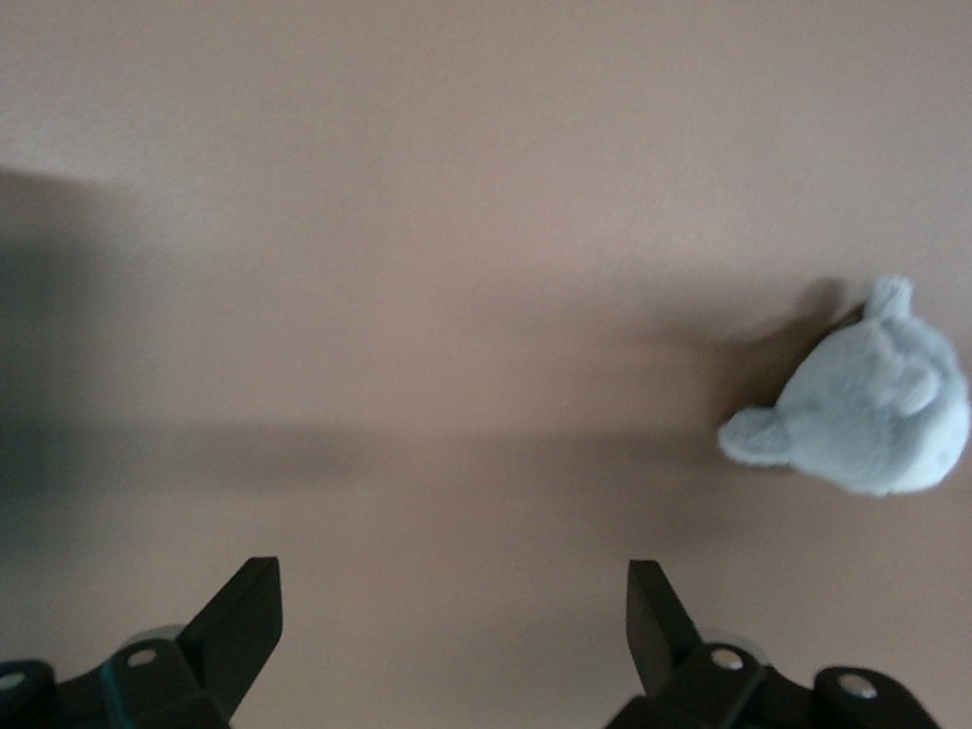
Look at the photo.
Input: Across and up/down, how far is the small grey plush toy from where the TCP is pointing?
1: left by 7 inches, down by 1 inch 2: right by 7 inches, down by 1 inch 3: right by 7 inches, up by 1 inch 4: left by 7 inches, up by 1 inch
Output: 3
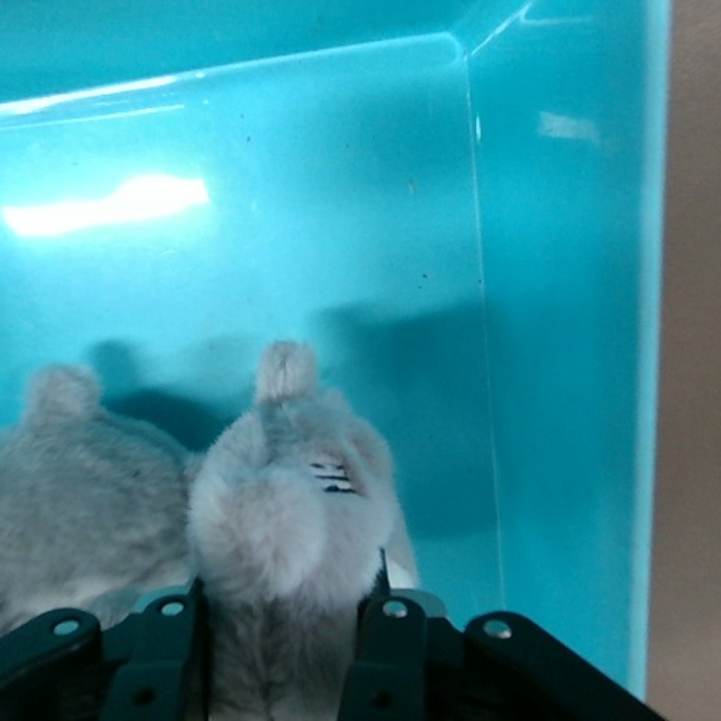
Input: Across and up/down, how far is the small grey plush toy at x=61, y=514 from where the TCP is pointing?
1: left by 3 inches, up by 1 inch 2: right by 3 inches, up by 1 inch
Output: 1
